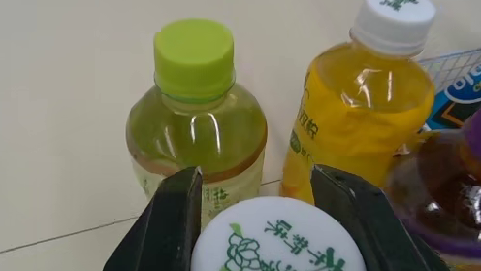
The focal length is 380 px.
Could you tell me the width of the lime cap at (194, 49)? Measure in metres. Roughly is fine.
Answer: 0.03 metres
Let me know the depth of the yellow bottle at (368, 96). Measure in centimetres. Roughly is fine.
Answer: 17 centimetres
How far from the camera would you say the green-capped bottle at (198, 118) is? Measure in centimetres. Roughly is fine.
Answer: 15 centimetres
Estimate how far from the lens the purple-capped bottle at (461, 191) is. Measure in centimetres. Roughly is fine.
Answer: 13 centimetres
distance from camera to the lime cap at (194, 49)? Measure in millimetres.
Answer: 136 millimetres
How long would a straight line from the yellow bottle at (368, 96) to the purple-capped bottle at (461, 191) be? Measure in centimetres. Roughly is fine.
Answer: 6 centimetres
